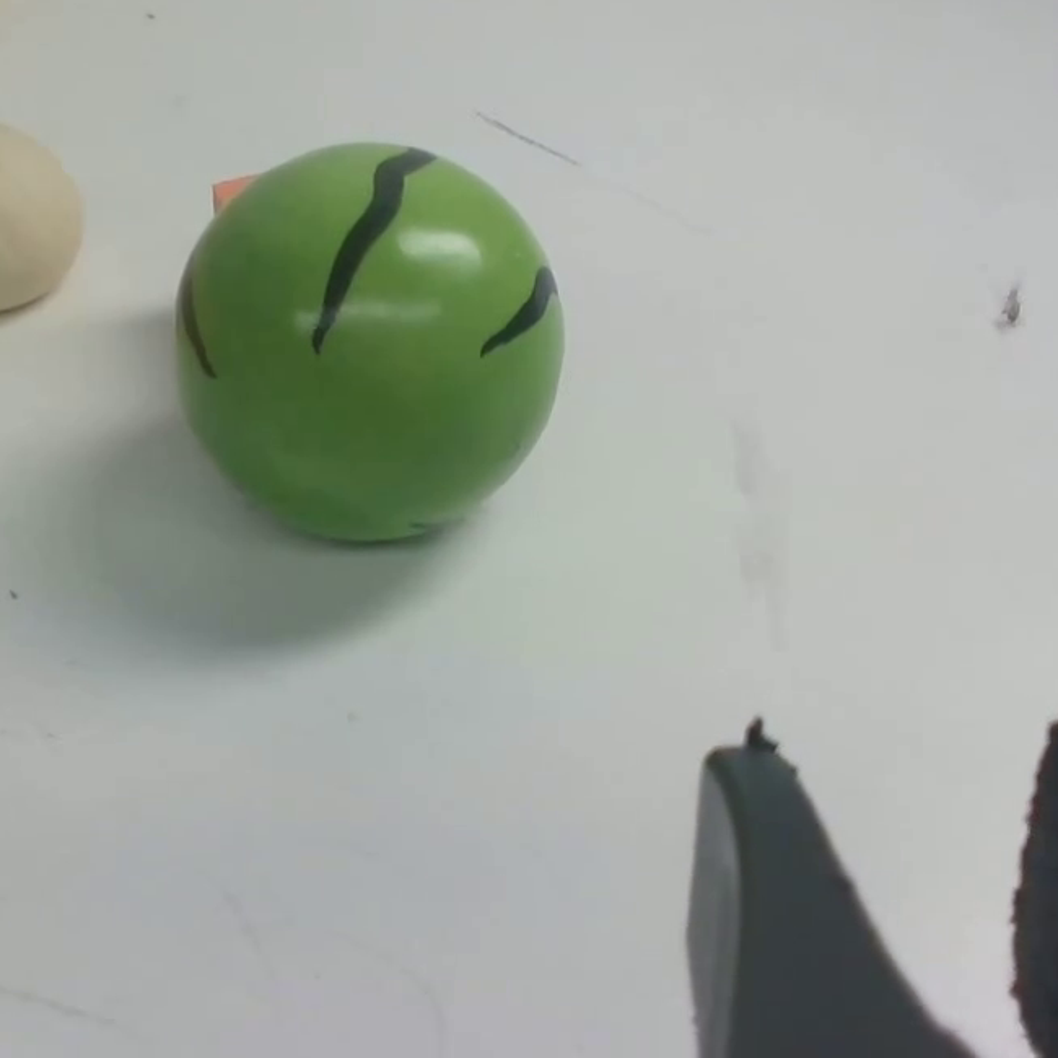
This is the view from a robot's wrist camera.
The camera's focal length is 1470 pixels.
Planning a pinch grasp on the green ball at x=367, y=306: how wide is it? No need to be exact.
7 centimetres.
